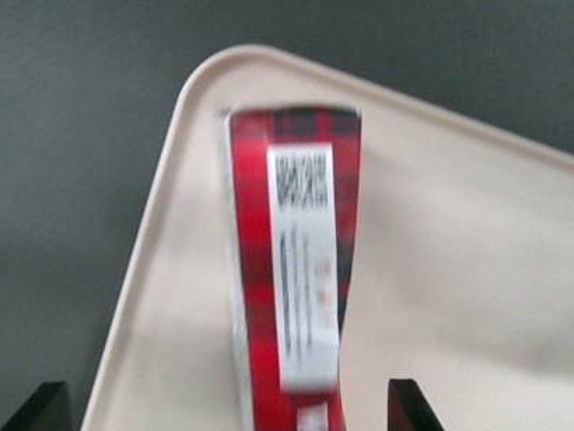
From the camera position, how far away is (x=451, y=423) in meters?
0.302

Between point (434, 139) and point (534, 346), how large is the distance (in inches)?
5.05

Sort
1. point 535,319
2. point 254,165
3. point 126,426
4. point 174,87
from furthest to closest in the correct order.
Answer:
point 535,319
point 126,426
point 174,87
point 254,165

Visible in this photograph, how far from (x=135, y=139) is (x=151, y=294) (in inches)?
2.97

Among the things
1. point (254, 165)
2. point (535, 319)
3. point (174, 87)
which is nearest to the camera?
point (254, 165)

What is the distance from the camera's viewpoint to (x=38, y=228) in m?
0.250

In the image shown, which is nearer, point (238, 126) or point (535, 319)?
point (238, 126)

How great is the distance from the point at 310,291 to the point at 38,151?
6.22 inches

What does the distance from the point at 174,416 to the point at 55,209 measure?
12.1 centimetres

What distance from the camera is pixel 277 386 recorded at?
16.2cm

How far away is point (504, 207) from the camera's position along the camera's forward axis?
0.925ft

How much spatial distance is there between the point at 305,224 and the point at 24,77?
0.534 ft

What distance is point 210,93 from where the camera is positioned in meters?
0.248

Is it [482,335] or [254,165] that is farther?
[482,335]

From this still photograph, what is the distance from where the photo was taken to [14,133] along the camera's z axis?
0.786ft

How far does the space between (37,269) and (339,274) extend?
0.166m

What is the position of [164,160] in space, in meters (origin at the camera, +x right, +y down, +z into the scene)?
(-0.056, -0.025, 0.247)

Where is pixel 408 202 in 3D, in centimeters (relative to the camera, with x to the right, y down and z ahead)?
(6.0, -0.7, 27.3)

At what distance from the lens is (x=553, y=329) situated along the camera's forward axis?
11.78 inches

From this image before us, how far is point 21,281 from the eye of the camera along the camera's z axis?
0.830 ft

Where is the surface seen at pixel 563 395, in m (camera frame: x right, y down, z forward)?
(0.154, 0.100, 0.308)

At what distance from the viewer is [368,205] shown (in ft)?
0.888

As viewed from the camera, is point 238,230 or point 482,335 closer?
point 238,230
